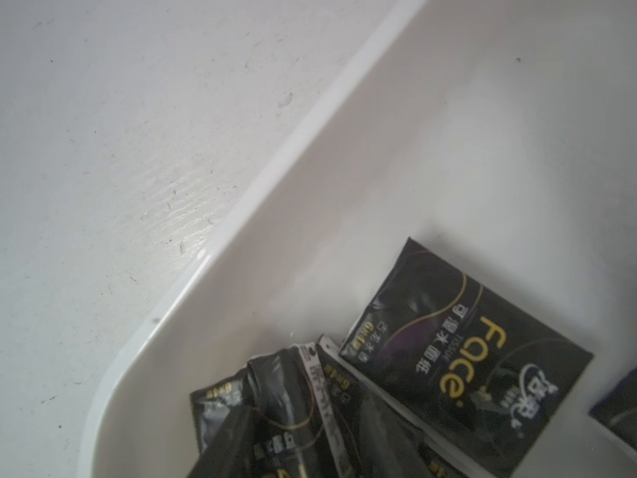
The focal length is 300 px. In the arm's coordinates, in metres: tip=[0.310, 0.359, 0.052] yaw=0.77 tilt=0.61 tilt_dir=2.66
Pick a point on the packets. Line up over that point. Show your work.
Packets: at (466, 362)
Where the gripper would land: (293, 412)
Gap right in the image: about 0.057 m
Gap up in the image: about 0.013 m
Image right, in the arm's axes = (cos(yaw), sin(yaw)) = (cos(0.77), sin(0.77)) = (0.718, 0.696)
Image up, in the arm's axes = (-sin(yaw), cos(yaw)) = (-0.696, 0.718)
Move = gap right * image right + gap up * image up = 0.057 * (0.718, 0.696) + 0.013 * (-0.696, 0.718) = (0.032, 0.049) m
New position = tip + move = (0.310, 0.359) + (0.032, 0.049) = (0.342, 0.408) m
Length of the move = sqrt(0.032^2 + 0.049^2) = 0.059 m
Lined up to begin with (within 0.02 m)? 0.059 >= 0.02, so no
